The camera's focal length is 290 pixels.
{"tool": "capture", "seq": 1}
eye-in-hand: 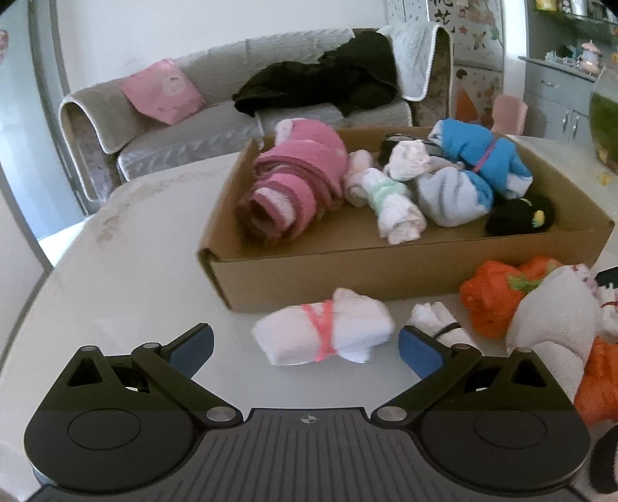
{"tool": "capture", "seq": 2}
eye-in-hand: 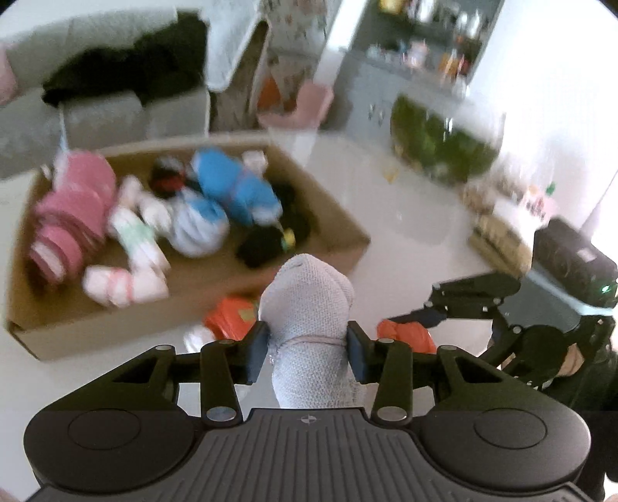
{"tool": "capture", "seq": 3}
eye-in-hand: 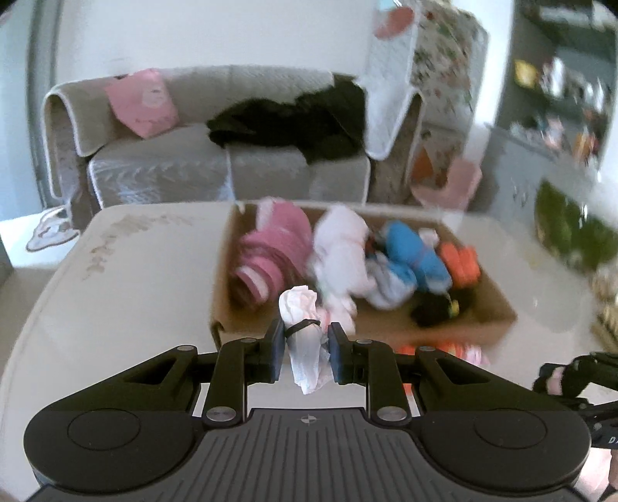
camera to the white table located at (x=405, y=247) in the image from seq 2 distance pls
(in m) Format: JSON {"result_m": 0.390}
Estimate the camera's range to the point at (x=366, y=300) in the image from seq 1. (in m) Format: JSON {"result_m": 0.147}
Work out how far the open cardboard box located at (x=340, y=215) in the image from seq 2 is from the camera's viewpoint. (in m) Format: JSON {"result_m": 0.314}
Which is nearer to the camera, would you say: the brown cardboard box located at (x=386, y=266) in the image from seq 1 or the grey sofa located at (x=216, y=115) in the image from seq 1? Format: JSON {"result": "brown cardboard box"}
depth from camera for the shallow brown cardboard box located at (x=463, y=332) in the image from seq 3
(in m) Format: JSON {"result_m": 0.250}
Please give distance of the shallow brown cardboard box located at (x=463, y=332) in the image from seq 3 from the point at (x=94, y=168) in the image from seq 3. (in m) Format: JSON {"result_m": 1.274}
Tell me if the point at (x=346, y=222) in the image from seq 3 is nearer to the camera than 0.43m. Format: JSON {"result": true}
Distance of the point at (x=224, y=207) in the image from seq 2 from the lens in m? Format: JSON {"result_m": 0.263}
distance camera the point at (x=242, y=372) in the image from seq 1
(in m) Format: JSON {"result_m": 0.153}
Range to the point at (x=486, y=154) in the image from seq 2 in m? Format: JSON {"result_m": 0.568}
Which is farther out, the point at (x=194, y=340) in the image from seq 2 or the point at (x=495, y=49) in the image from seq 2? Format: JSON {"result": "point at (x=495, y=49) in the image from seq 2"}
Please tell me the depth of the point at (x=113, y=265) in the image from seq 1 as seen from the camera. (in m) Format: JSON {"result_m": 0.247}
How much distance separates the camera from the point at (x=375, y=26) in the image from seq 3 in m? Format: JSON {"result_m": 1.317}
